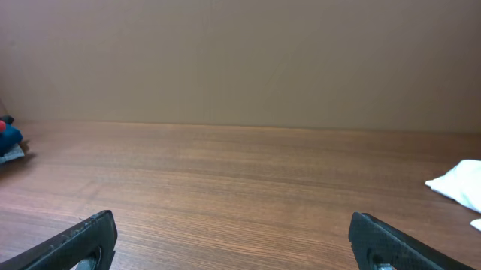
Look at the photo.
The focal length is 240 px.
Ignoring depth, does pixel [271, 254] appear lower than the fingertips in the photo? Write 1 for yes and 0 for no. 1
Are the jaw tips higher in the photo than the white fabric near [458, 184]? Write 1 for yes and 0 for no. 0
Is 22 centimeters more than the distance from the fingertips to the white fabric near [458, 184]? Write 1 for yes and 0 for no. 0
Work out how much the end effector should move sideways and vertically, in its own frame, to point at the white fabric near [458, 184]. 32.3 centimeters right, 14.4 centimeters down
